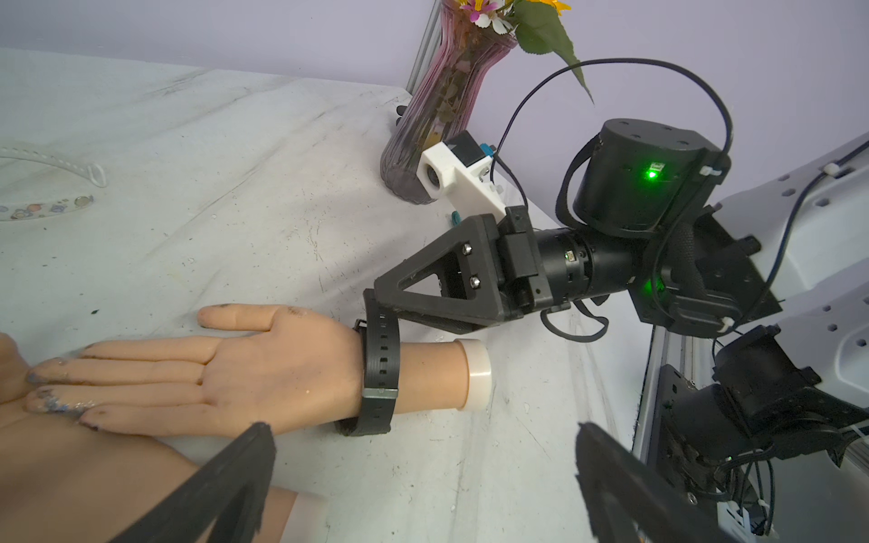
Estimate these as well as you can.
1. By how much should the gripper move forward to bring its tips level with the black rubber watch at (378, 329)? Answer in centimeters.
9.4 cm
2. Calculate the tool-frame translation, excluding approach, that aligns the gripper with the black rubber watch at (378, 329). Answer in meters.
0.031 m to the left; 0.032 m down
